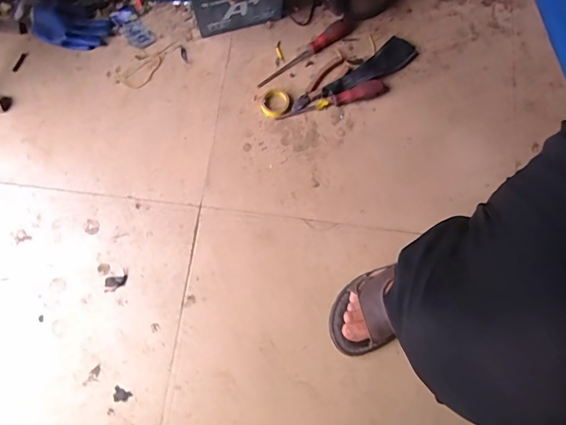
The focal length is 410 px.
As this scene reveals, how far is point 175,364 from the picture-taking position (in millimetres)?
701

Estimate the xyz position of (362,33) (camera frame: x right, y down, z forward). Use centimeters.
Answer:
(17.5, -39.5, 89.8)

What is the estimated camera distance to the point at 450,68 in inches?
34.51

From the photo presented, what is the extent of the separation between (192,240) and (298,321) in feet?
0.80

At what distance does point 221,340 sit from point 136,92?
0.53 metres

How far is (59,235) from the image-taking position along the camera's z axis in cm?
76.2

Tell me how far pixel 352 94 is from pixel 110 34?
21.05 inches

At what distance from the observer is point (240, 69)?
2.834 feet

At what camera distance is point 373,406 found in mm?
687

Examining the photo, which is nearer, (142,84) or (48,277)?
(48,277)

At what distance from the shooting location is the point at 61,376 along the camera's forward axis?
0.69m

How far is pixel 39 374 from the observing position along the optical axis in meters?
0.69

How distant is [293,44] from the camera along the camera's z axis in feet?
2.89

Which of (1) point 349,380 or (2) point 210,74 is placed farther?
(2) point 210,74

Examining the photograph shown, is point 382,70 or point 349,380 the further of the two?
point 382,70

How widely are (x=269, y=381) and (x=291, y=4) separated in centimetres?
78.7

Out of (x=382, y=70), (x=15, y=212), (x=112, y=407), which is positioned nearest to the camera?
(x=112, y=407)

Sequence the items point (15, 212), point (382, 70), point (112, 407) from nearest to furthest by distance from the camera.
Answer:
point (112, 407) < point (15, 212) < point (382, 70)

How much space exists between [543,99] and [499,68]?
111 mm

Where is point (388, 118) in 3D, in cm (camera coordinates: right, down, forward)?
(21.7, -19.3, 83.9)

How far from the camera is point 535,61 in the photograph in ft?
2.90

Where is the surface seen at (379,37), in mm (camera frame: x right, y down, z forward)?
(212, -383, 893)

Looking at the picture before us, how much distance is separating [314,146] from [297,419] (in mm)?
497
